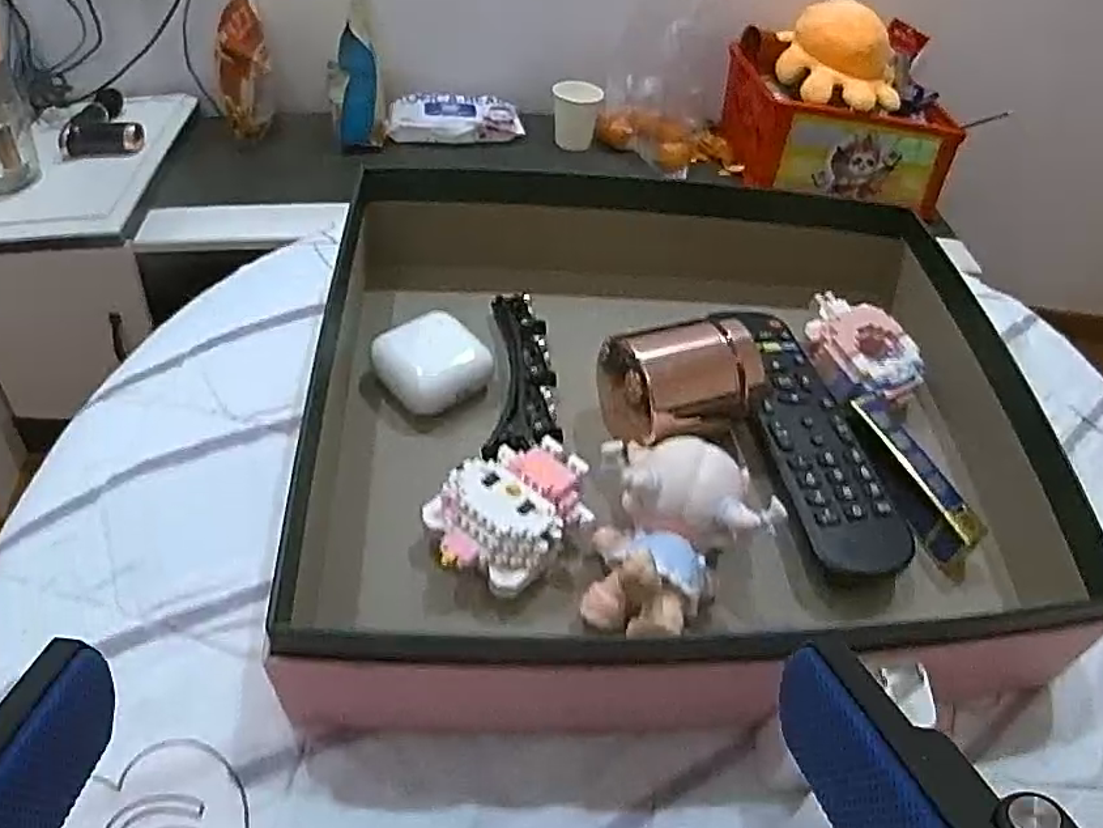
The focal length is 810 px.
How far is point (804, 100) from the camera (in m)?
0.955
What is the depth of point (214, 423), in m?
0.320
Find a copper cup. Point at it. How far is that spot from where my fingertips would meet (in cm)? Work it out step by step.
Where the fingertips would meet: at (437, 622), depth ≈ 13.1 cm
Copper cup: at (672, 381), depth ≈ 28.0 cm
Forward = object depth - fingertip depth = 28.0 - 13.1 = 14.9 cm
Right of the fingertips ≈ 8.4 cm
Down from the fingertips ≈ -4.6 cm
Total distance = √(forward² + right² + down²) = √(14.9² + 8.4² + (-4.6)²) = 17.7 cm
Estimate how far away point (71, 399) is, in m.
1.153
